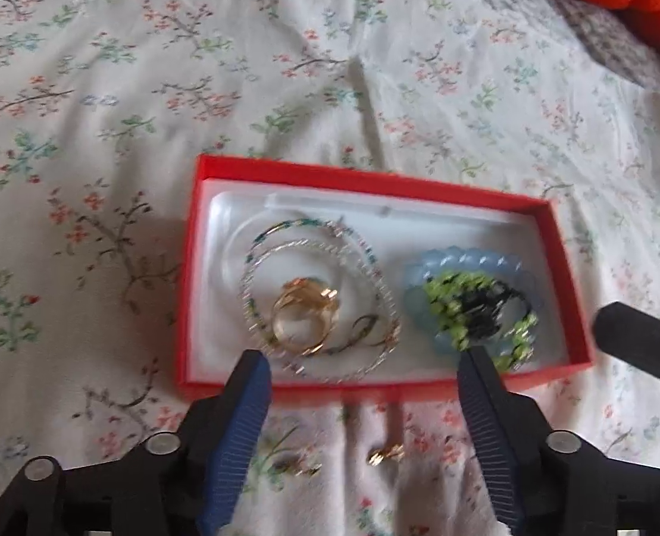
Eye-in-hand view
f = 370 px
The estimated depth of the spot at x=85, y=19 from the camera is 0.272 m.
Of the spot at x=316, y=523 and the spot at x=58, y=176, the one sitting further away is the spot at x=58, y=176.
The estimated depth of the spot at x=447, y=237 from the camera is 0.205 m.
